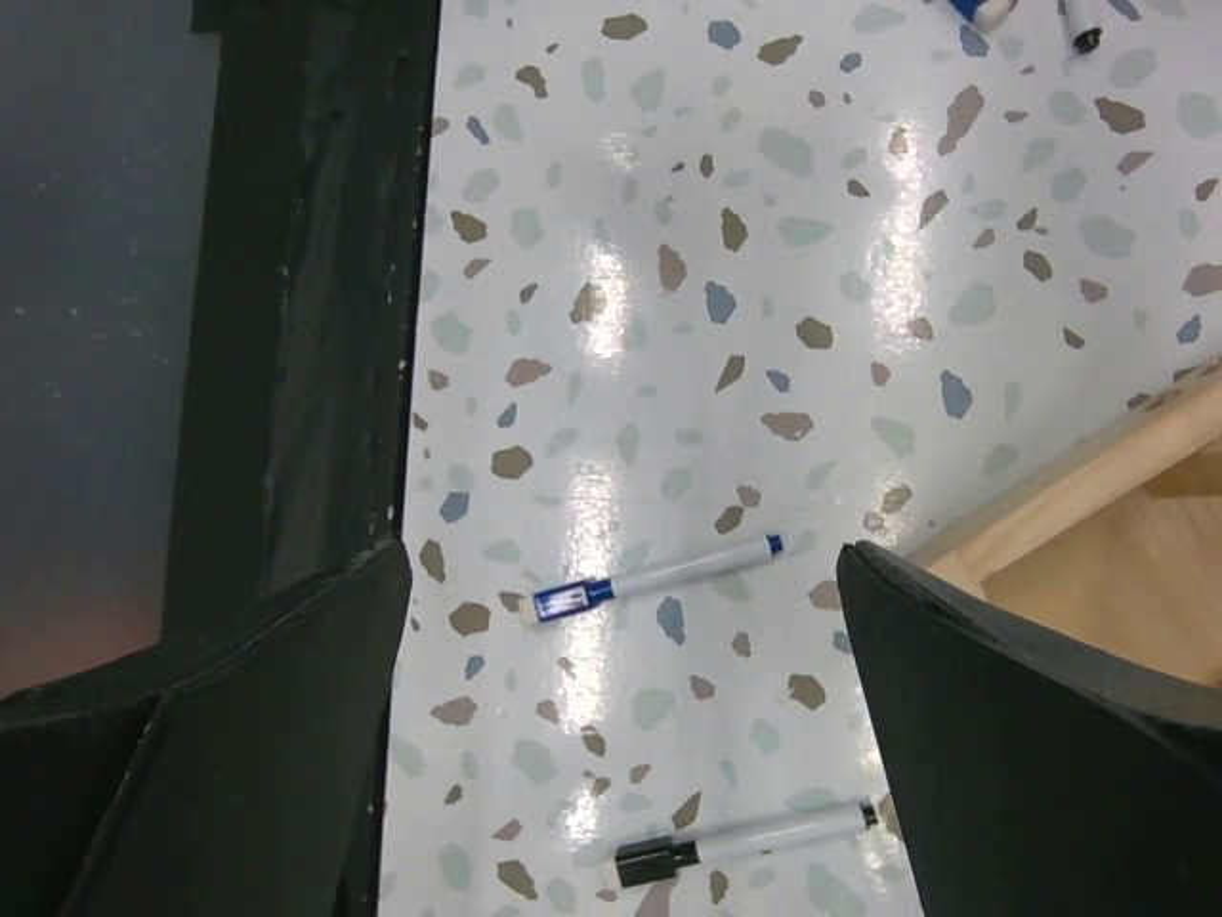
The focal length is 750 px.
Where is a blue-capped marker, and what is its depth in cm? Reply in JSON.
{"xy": [566, 600], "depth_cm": 31.6}
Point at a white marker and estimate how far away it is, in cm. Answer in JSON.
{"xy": [652, 860], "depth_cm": 29.6}
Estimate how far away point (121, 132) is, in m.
0.374
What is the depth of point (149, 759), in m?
0.071
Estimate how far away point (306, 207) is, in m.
0.353
